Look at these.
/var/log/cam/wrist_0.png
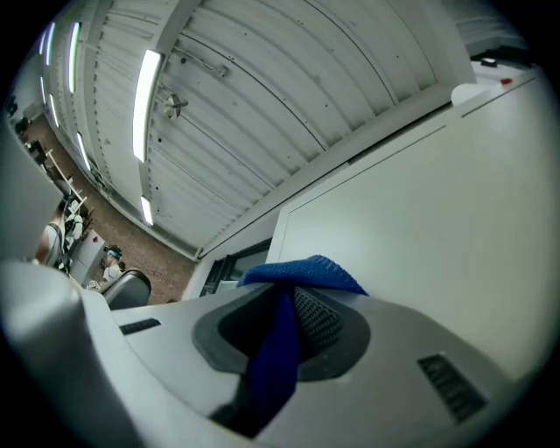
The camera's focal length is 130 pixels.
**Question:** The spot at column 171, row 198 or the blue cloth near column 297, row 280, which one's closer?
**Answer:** blue cloth near column 297, row 280

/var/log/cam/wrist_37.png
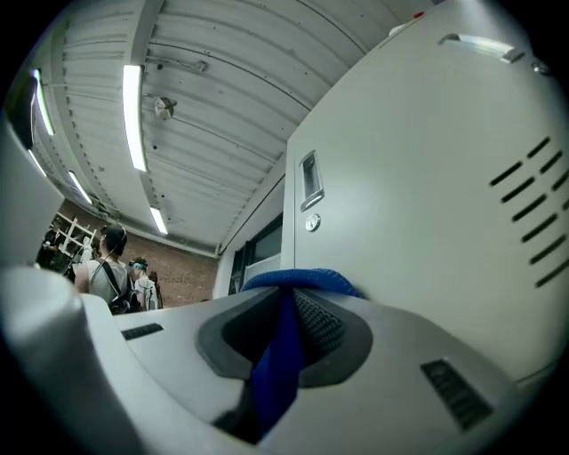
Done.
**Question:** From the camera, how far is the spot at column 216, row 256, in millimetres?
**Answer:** 4091

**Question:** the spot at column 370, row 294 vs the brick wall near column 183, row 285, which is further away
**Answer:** brick wall near column 183, row 285

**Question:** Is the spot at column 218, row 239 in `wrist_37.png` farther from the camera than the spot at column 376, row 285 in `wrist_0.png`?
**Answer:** Yes

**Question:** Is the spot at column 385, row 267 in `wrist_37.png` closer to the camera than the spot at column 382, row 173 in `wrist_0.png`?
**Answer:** Yes

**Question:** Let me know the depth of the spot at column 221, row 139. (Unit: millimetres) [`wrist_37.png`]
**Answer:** 1270

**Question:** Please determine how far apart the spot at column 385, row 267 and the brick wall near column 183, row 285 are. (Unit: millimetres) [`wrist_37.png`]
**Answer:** 4979

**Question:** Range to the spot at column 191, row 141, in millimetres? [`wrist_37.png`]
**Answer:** 1242

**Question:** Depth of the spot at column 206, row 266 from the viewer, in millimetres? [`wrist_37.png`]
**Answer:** 3966

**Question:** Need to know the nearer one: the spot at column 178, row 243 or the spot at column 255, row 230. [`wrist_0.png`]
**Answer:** spot at column 255, row 230

